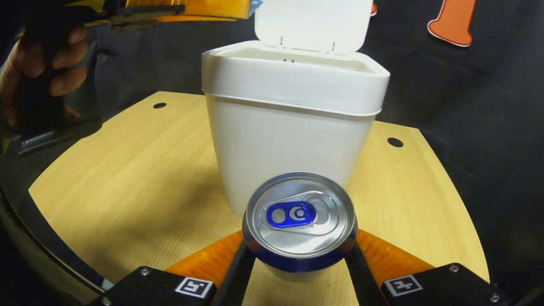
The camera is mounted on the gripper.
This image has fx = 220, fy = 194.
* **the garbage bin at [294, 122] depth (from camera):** 210 mm
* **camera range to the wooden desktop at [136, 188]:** 394 mm
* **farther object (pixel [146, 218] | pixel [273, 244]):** Pixel [146, 218]
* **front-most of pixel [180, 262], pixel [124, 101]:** Pixel [180, 262]
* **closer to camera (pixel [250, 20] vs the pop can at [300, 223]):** The pop can at [300, 223]
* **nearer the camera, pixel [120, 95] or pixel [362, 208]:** Pixel [362, 208]
